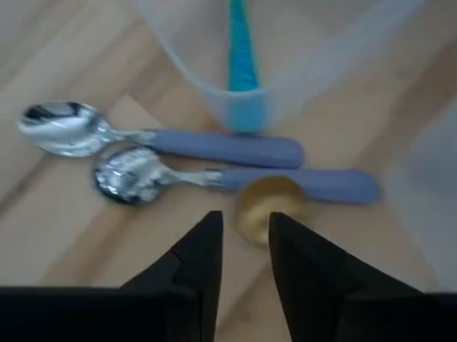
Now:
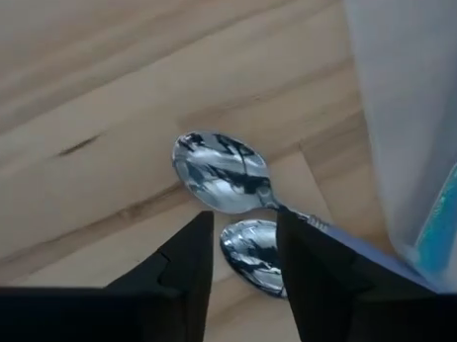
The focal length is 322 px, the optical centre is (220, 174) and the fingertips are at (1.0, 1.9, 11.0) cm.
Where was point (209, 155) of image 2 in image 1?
[58, 121]
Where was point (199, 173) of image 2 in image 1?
[51, 136]
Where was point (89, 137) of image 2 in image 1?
out of view
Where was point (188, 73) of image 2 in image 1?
[32, 78]
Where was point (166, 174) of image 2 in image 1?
[36, 152]
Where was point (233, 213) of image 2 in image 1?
[92, 155]
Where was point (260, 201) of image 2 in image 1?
[104, 137]
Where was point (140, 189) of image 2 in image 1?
[20, 171]
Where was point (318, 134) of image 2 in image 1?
[134, 77]
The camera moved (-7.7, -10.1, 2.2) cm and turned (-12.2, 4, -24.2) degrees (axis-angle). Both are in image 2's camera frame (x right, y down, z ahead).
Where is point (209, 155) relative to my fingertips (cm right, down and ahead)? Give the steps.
Same point in image 1: (58, 121)
Lens distortion: small
Without the rotation = (58, 121) rotated by (12.2, -4, 24.2) degrees = (70, -31)
Parallax in y = -31 − 155 = -186 px
Pixels from centre = -31 − 174 = -205 px
Depth = (focal length × move down − pixels from centre × move ahead) / parallax = (322 × (-10.1) − (-205) × 2.2) / (-186) = (-3252.2 − (-451)) / (-186) = -2801.2 / (-186) = 15.1 cm
Right of the camera = (x − centre x) × depth / focal length = (209 − 220) × 15.1 / 322 = -0.5 cm
Down from the camera = (y − centre y) × depth / focal length = (155 − 174) × 15.1 / 322 = -0.9 cm
Offset = (right, down, depth) − fingertips = (-0.5, -0.9, 15.1) − (1.0, 1.9, 11.0) = (-1.5, -2.8, 4.1) cm
Between the fingers? no
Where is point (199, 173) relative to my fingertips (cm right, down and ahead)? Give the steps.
Same point in image 1: (51, 136)
Lens distortion: small
Without the rotation = (51, 136) rotated by (12.2, -4, 24.2) degrees = (57, -18)
Parallax in y = -18 − 173 = -191 px
Pixels from centre = -18 − 174 = -192 px
Depth = (focal length × move down − pixels from centre × move ahead) / parallax = (322 × (-10.1) − (-192) × 2.2) / (-191) = (-3252.2 − (-422.4)) / (-191) = -2829.8 / (-191) = 14.8 cm
Right of the camera = (x − centre x) × depth / focal length = (199 − 220) × 14.8 / 322 = -1.0 cm
Down from the camera = (y − centre y) × depth / focal length = (173 − 174) × 14.8 / 322 = 0.0 cm
Offset = (right, down, depth) − fingertips = (-1.0, 0.0, 14.8) − (1.0, 1.9, 11.0) = (-2.0, -1.9, 3.8) cm
Between the fingers? no
